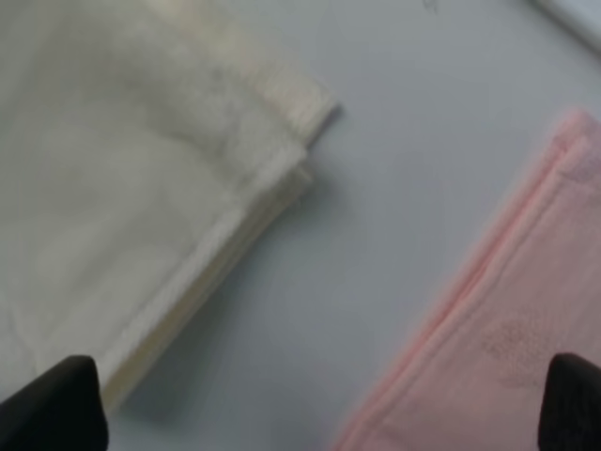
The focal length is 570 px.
[request] Distance of the surface at [423, 319] from the lens?
[reply] The camera is 19.9 centimetres from the surface at [423, 319].
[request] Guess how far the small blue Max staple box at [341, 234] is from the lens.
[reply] I can't tell, because I don't see any small blue Max staple box.
[request] How far is the cream towel at [122, 188] from me, looking through this camera?
[reply] That's 17.3 centimetres.
